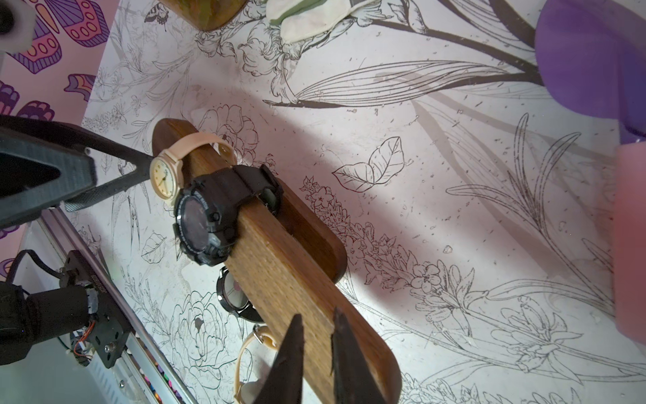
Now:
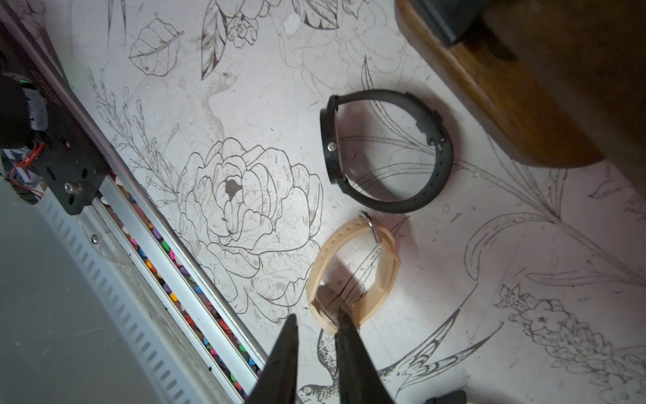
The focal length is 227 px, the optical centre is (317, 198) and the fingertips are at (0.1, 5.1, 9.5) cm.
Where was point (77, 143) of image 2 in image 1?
[113, 315]
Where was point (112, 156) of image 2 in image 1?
[133, 318]
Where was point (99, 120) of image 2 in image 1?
[126, 296]
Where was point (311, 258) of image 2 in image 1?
[247, 362]
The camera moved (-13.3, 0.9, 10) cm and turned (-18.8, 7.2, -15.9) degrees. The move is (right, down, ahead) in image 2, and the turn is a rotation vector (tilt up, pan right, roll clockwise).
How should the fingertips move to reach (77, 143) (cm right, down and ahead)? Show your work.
Match in image 1: (113, 315)
Lens distortion: small, but non-square pixels can throw off triangulation
Depth by eye ~ 20.9 cm
Right of the camera ~ -22.1 cm
Down from the camera ~ -4.7 cm
From the fingertips = (right, down, depth) - fingertips = (-22.1, -4.7, 20.9) - (0.1, 5.1, 9.5) = (-22.2, -9.8, 11.4) cm
Between the fingers? no
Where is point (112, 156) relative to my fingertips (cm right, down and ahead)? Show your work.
Match in image 1: (133, 318)
Lens distortion: small
Without the rotation = (133, 318) rotated by (18.8, -7.2, 15.9) degrees = (81, 185)
Shift in x = 81 - 112 = -31 px
Pixels from centre = 81 - 317 = -236 px
Depth = (focal length * move right - pixels from centre * move ahead) / shift = (227 * (-13.3) - (-236) * 10) / (-31) = (-3019.1 - (-2360)) / (-31) = -659.1 / (-31) = 21.3 cm
Right of the camera ~ -19.3 cm
Down from the camera ~ -3.6 cm
From the fingertips = (right, down, depth) - fingertips = (-19.3, -3.6, 21.3) - (0.1, 5.1, 9.5) = (-19.4, -8.7, 11.8) cm
Between the fingers? no
